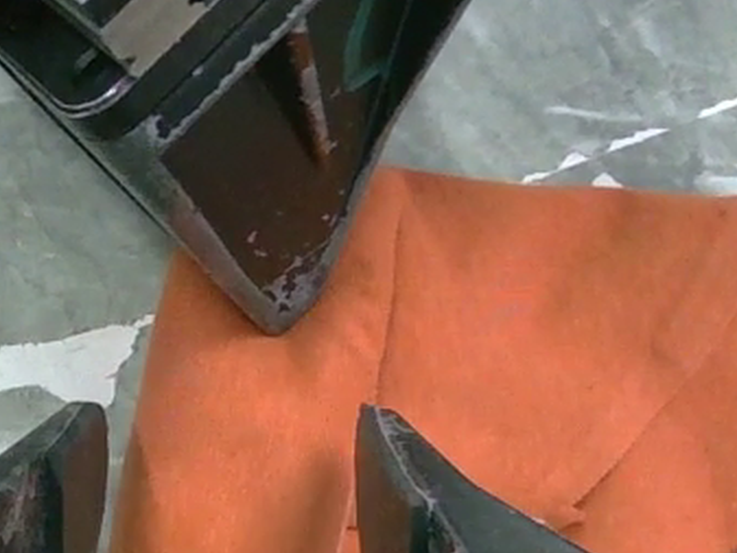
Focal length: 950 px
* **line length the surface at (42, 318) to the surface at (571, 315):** 4.2 in
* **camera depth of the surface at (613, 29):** 9.3 in
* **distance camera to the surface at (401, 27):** 5.3 in
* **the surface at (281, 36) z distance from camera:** 3.8 in
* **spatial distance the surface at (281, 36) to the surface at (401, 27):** 1.6 in
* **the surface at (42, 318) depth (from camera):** 6.8 in
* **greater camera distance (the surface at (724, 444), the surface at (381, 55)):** The surface at (724, 444)
